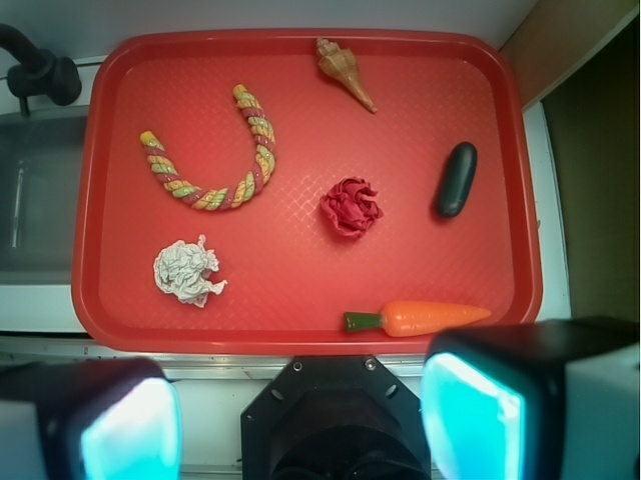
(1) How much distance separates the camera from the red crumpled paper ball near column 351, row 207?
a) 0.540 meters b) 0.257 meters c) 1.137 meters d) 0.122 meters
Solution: b)
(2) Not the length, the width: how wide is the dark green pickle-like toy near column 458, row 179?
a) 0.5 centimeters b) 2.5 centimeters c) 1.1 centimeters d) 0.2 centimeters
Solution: b)
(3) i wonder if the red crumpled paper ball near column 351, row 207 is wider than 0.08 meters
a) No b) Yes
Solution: a)
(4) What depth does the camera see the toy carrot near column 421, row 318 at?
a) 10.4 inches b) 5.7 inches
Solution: a)
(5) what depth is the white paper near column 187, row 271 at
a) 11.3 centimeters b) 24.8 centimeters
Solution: b)
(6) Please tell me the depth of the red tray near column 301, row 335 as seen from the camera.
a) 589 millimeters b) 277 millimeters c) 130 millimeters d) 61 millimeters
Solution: b)
